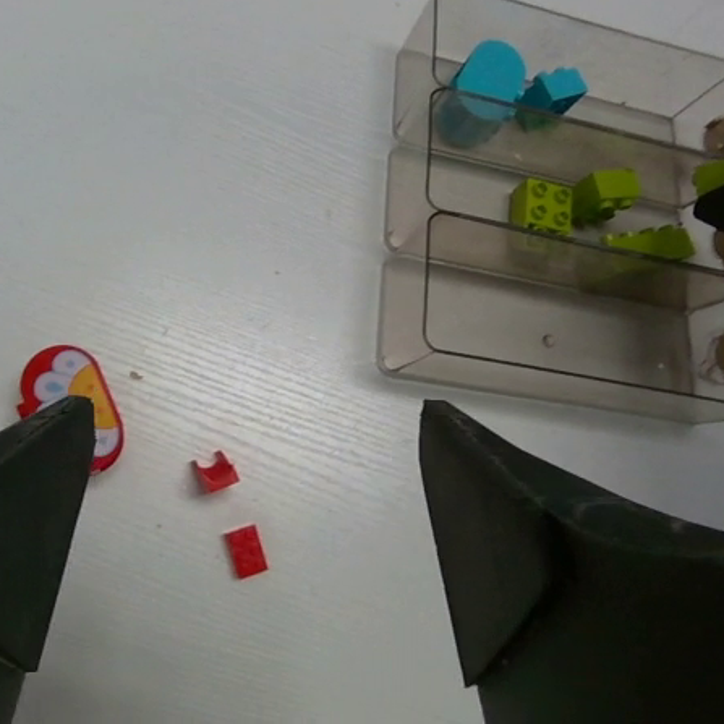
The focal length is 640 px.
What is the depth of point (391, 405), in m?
0.370
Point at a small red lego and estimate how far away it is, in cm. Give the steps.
Pixel: (243, 541)
Edge pixels: (239, 528), (253, 574)
Apparent size = sqrt((253 - 239)**2 + (574 - 528)**2) = 48 px
True size ~ 2.4 cm
Depth = focal length * true size / apparent size = 640 * 2.4 / 48 = 32.0 cm
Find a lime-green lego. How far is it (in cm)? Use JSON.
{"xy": [603, 193], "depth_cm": 40.1}
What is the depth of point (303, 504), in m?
0.346
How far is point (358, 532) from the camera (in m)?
0.348
